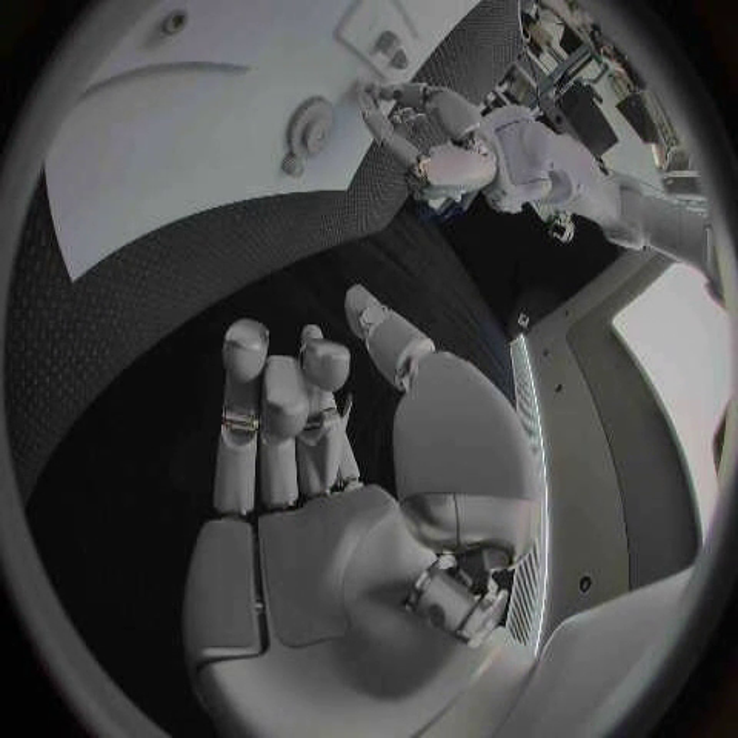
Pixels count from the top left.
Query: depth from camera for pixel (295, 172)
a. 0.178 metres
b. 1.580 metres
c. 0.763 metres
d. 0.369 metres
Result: a.
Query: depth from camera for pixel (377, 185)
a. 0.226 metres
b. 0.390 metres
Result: b.
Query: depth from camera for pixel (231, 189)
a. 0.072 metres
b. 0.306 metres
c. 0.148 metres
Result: c.
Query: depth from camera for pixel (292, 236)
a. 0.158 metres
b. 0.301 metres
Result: b.
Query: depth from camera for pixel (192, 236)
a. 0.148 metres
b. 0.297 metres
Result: a.
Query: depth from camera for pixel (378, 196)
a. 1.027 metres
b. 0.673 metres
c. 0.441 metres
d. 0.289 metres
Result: c.
